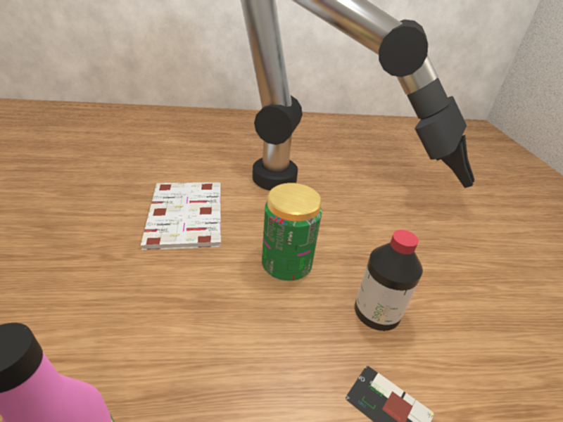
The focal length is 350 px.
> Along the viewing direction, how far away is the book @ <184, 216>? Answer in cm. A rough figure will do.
62 cm
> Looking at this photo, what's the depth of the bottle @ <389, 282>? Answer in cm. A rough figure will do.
42 cm
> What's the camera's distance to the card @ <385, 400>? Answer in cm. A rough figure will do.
40 cm
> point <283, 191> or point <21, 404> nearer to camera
point <21, 404>
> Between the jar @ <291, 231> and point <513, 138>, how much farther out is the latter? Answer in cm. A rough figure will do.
59 cm
